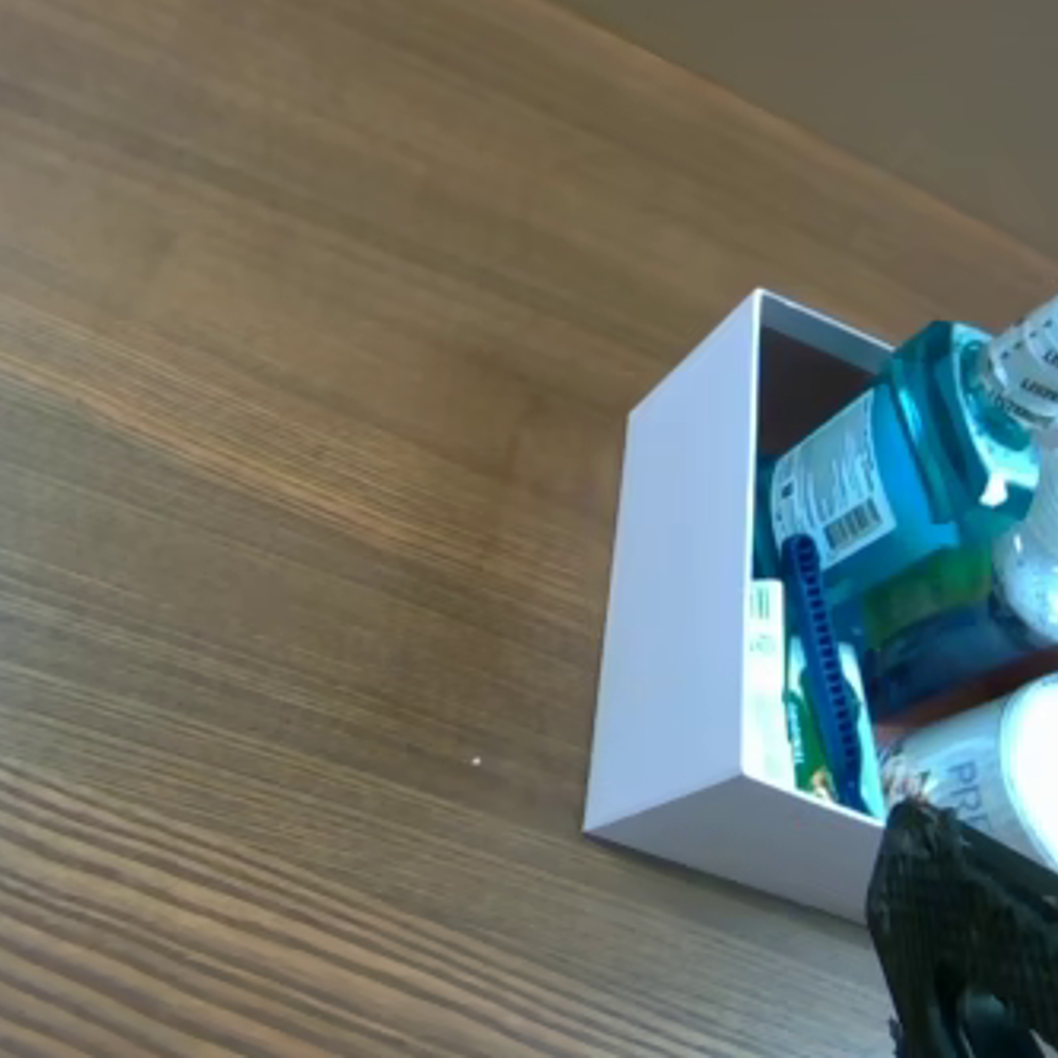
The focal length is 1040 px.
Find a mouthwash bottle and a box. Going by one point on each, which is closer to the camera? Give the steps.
Mouthwash bottle: at (907, 481), depth ≈ 34.4 cm
Box: at (681, 802), depth ≈ 31.0 cm
Compare the depths: 31.0 < 34.4
Answer: box
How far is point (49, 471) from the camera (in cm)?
35.8
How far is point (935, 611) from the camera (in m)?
0.376
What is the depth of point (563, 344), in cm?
46.7
